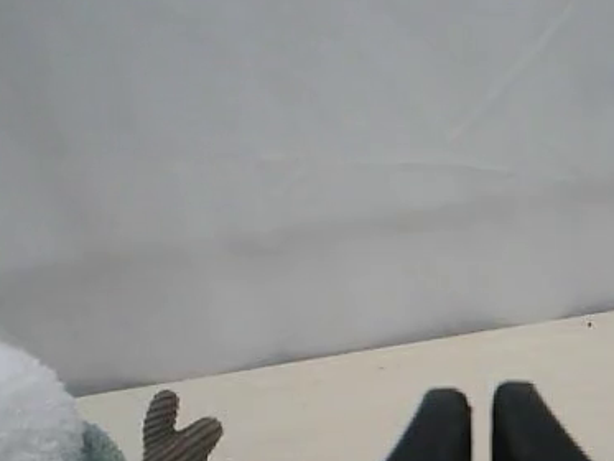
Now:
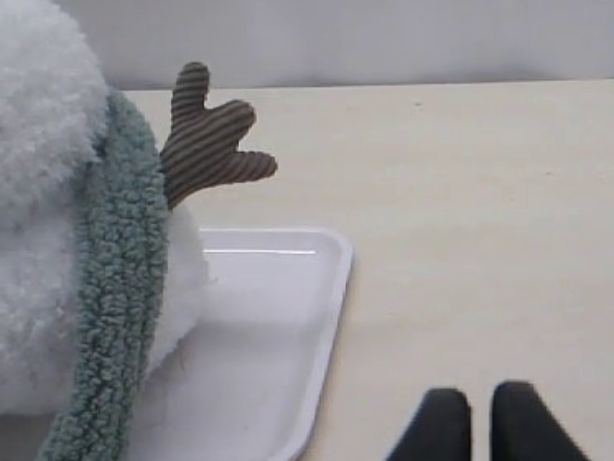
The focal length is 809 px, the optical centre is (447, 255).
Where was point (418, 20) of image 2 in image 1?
[374, 291]
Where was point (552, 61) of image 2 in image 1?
[502, 311]
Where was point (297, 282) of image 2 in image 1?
out of view
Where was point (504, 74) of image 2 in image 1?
[459, 328]
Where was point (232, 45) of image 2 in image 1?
[202, 337]
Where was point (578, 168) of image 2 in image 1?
hidden
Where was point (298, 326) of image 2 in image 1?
out of view
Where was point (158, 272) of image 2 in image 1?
out of view
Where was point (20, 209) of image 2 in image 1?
out of view
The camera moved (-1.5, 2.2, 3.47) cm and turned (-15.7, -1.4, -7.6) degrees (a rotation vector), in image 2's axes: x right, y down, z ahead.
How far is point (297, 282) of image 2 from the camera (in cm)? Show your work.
In image 1: out of view, so can't triangulate
Depth by eye ≈ 46.6 cm
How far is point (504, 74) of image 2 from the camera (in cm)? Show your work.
In image 1: (459, 328)
Lens distortion: small
With the camera's turn undone = (459, 328) rotated by (15.7, 1.4, 7.6) degrees = (484, 107)
Shift in y = 107 − 74 = 33 px
Pixels from centre = 107 − 255 = -148 px
Depth = (focal length × move down − pixels from centre × move ahead) ÷ shift = (809 × 2.2 − (-148) × 3.47) ÷ 33 = (1779.8 − (-513.56)) ÷ 33 = 2293.36 ÷ 33 = 69.5 cm
